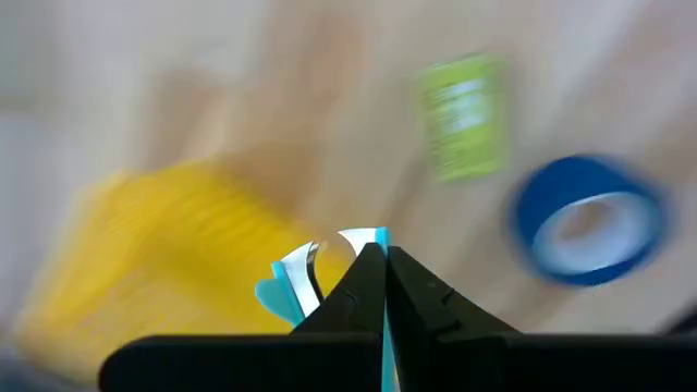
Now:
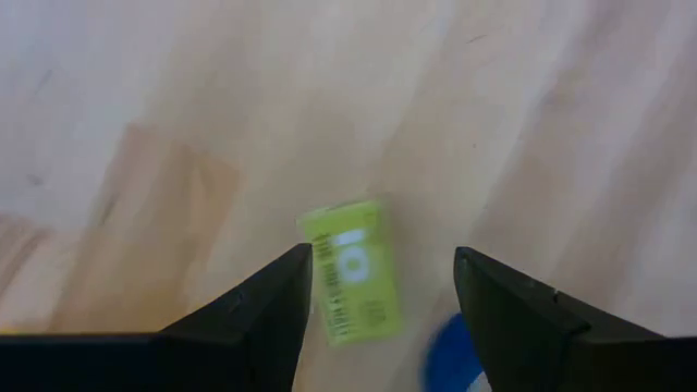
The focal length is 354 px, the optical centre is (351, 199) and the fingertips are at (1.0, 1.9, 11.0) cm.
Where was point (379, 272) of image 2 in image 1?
[488, 118]
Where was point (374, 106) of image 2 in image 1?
out of view
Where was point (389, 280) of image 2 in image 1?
[498, 124]
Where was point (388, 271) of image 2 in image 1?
[498, 117]
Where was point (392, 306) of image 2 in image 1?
[495, 147]
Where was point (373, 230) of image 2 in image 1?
[486, 81]
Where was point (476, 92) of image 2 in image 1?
out of view
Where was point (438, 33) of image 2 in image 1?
out of view
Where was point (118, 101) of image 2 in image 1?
out of view
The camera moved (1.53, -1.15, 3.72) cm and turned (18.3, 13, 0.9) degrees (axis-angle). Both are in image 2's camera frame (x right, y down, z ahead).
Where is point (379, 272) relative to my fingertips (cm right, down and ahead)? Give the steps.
Match in image 1: (488, 118)
Lens distortion: small
With the camera's turn undone = (488, 118) rotated by (-18.3, -13, -0.9) degrees = (399, 233)
Shift in y = 233 − 272 = -39 px
Pixels from centre = 233 − 199 = 34 px
Depth = (focal length × move down − pixels from centre × move ahead) ÷ shift = (354 × (-1.15) − 34 × 3.72) ÷ (-39) = (-407.1 − 126.48) ÷ (-39) = -533.58 ÷ (-39) = 13.7 cm
Right of the camera = (x − centre x) × depth ÷ focal length = (379 − 351) × 13.7 ÷ 354 = 1.1 cm
Down from the camera = (y − centre y) × depth ÷ focal length = (272 − 199) × 13.7 ÷ 354 = 2.8 cm
From the fingertips = (right, down, depth) − fingertips = (1.1, 2.8, 13.7) − (1.0, 1.9, 11.0) = (0.1, 0.9, 2.7) cm
Would closing now pinch that exact spot? no
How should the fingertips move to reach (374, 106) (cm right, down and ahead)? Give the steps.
Match in image 1: out of view, so can't triangulate
Depth ≈ 13.9 cm
Right of the camera = (x − centre x) × depth ÷ focal length = (374 − 351) × 13.9 ÷ 354 = 0.9 cm
Down from the camera = (y − centre y) × depth ÷ focal length = (106 − 199) × 13.9 ÷ 354 = -3.7 cm
From the fingertips = (right, down, depth) − fingertips = (0.9, -3.7, 13.9) − (1.0, 1.9, 11.0) = (-0.1, -5.6, 2.9) cm
Would closing now pinch that exact spot? no
